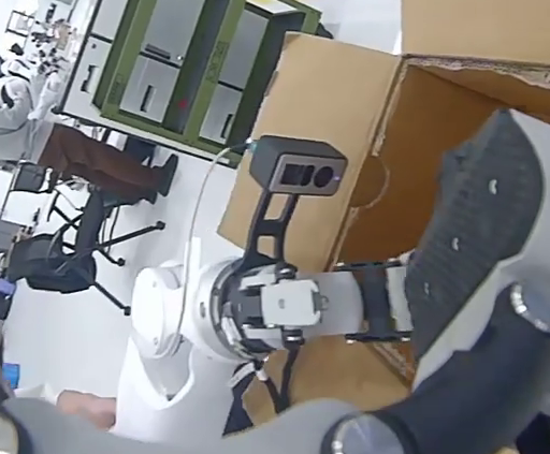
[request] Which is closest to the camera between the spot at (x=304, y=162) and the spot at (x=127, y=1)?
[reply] The spot at (x=304, y=162)
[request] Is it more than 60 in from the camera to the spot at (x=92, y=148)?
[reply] Yes
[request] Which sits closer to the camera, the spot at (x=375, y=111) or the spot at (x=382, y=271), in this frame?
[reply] The spot at (x=382, y=271)
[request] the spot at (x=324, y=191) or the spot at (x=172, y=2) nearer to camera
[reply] The spot at (x=324, y=191)
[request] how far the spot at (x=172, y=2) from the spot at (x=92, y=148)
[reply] 53.9 in
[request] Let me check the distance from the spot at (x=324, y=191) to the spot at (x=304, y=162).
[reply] 1.3 in
